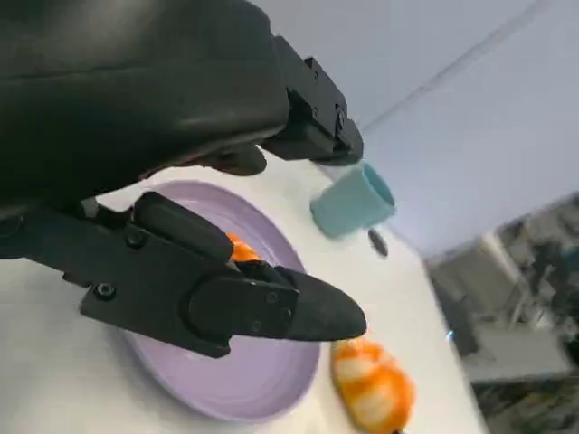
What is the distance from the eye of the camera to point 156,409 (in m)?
0.221

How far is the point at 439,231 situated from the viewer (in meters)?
0.762

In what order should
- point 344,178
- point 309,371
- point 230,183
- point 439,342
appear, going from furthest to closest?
point 439,342, point 344,178, point 230,183, point 309,371

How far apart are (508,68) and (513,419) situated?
204.7 cm

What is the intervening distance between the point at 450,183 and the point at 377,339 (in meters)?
0.341

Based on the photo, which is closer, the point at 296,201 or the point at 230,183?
the point at 230,183

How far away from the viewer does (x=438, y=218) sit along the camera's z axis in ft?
2.402

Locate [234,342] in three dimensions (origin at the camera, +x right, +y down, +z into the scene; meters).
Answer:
(-0.049, 0.102, 0.292)

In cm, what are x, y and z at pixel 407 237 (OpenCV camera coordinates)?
(24.8, 4.2, 78.2)

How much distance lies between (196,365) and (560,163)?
67.4 centimetres

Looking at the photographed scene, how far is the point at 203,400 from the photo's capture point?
236 mm

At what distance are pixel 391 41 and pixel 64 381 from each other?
1.632 ft

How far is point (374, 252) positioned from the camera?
0.635 metres

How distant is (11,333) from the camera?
7.41 inches

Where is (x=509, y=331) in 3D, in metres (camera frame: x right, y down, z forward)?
(1.148, 0.605, 1.880)

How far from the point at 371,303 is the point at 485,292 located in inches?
62.85

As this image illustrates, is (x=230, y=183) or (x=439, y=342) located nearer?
(x=230, y=183)

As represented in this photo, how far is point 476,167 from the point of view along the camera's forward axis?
628mm

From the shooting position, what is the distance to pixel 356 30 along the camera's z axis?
1.505ft

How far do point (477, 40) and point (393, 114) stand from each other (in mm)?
145

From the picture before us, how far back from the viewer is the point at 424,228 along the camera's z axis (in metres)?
0.759

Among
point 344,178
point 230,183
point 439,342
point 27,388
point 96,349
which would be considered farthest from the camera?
point 439,342

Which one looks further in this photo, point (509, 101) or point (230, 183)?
point (509, 101)
